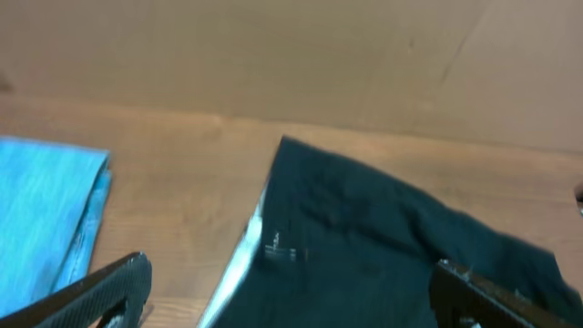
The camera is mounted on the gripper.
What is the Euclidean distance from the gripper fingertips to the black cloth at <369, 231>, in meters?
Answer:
0.370 m
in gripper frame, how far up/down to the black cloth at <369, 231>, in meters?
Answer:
down by 0.212 m
